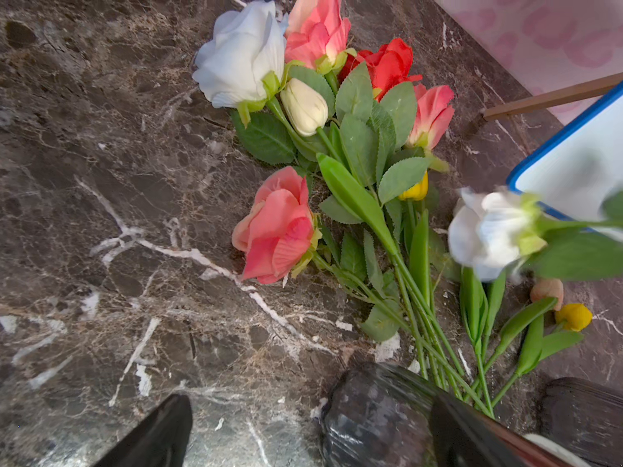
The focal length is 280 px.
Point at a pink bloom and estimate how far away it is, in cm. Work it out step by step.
Location: (273, 234)
Edges: (246, 278), (306, 182)
Span in the image = √((306 − 246)² + (278 − 182)²) = 113 px
Actual span ≈ 7.9 cm
Depth = focal length × actual span ÷ span in the image = 280 × 7.9 ÷ 113 = 19.6 cm
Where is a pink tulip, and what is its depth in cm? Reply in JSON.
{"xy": [434, 110], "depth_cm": 26.9}
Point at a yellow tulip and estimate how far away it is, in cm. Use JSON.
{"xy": [574, 314], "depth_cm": 38.8}
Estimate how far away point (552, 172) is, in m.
0.22
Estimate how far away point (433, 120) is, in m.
0.28
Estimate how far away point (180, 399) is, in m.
0.09
